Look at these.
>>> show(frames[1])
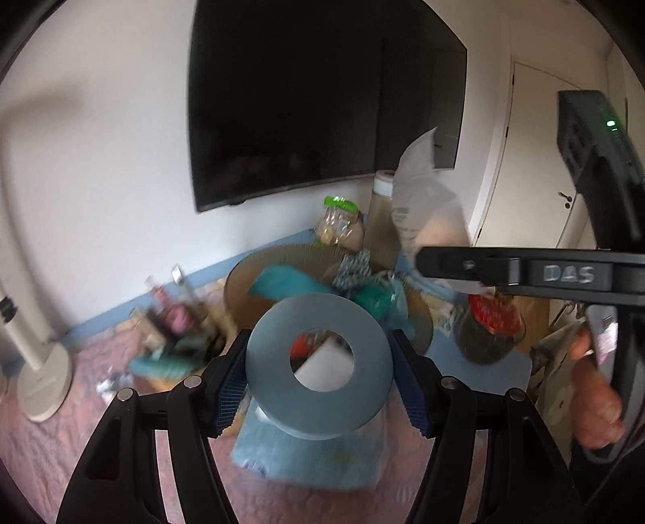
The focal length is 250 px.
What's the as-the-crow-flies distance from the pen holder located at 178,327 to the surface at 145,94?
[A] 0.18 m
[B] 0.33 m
[B]
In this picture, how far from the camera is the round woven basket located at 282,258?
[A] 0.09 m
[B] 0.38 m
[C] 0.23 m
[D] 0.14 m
[B]
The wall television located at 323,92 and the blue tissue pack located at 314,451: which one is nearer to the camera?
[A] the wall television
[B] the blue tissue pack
[B]
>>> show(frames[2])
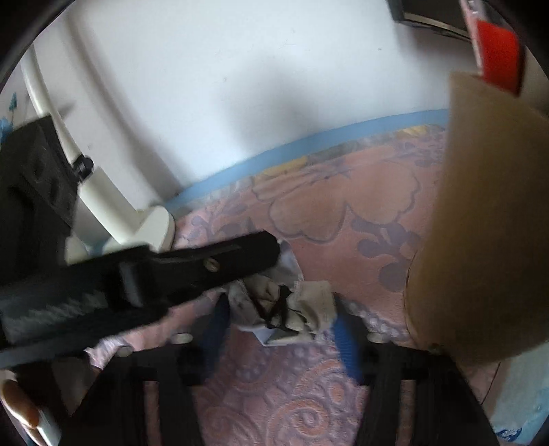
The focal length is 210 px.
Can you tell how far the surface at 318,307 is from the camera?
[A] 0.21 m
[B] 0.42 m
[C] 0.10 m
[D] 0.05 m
[C]
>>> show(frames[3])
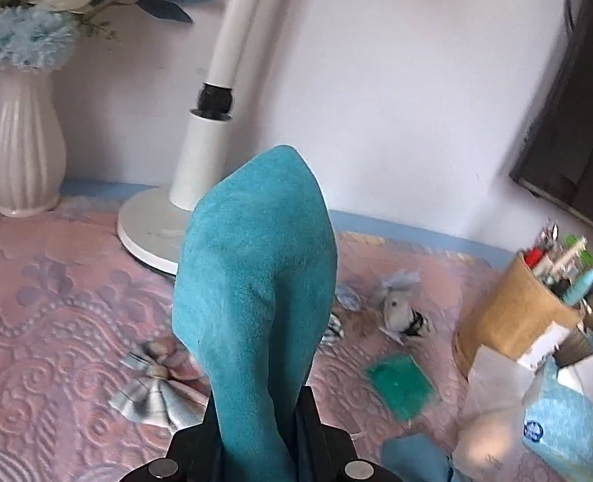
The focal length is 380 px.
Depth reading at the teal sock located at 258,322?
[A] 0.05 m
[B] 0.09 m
[B]
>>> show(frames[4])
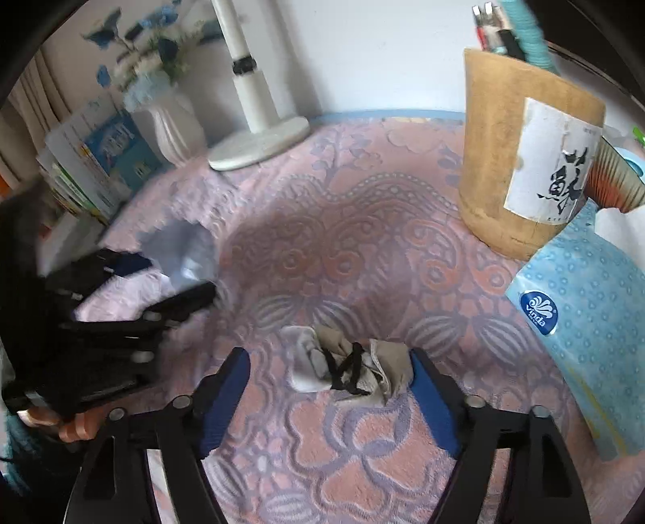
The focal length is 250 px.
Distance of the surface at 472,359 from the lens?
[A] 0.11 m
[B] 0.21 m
[A]
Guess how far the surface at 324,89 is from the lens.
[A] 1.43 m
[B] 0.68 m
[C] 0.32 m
[C]
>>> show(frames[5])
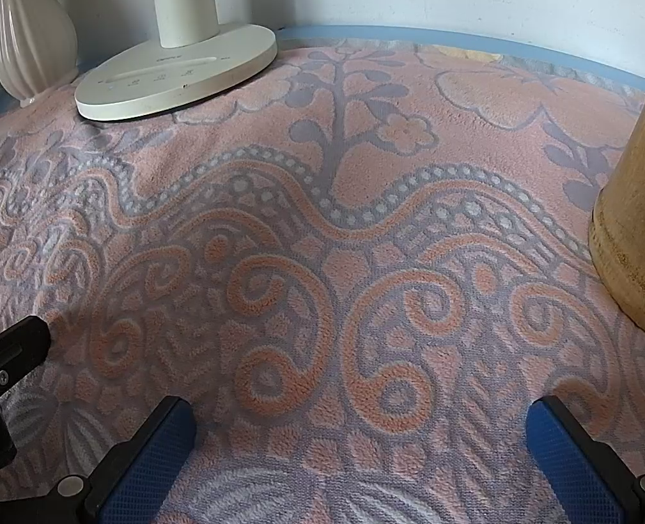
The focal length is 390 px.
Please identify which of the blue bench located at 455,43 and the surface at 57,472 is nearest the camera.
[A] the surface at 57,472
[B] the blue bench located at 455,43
[A]
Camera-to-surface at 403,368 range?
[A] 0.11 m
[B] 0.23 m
[A]
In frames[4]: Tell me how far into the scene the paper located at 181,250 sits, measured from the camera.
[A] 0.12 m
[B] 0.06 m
[A]
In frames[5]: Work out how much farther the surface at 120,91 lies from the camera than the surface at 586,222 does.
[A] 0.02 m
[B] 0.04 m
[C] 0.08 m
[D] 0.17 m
[C]
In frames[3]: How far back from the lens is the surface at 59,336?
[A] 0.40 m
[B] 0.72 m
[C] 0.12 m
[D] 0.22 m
[D]
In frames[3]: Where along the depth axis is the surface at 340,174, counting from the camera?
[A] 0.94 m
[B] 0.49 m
[B]
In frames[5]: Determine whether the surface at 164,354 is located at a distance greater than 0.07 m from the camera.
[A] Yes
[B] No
[A]
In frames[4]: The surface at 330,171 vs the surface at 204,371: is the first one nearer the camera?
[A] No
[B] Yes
[A]
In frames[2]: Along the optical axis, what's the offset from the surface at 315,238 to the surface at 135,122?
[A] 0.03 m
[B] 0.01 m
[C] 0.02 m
[A]
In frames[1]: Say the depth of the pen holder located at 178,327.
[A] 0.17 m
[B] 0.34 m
[A]
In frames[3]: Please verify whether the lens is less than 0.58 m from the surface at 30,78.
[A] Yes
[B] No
[A]
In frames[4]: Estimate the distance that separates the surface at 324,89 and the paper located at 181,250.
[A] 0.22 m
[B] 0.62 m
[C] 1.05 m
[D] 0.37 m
[D]
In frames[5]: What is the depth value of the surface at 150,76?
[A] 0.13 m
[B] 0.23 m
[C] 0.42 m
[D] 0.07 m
[B]
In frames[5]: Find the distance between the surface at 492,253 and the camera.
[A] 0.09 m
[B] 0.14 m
[B]
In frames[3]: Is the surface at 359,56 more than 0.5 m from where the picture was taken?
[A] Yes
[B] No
[B]
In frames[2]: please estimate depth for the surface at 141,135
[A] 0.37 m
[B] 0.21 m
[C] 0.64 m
[B]
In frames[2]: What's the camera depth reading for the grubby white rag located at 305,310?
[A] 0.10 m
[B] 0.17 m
[A]
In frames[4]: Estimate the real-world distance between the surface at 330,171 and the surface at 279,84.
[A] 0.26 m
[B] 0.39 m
[A]
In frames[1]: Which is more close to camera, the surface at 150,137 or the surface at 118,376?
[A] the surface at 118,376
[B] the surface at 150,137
[A]
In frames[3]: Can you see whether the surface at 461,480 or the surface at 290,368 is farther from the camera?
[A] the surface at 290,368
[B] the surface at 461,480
[B]
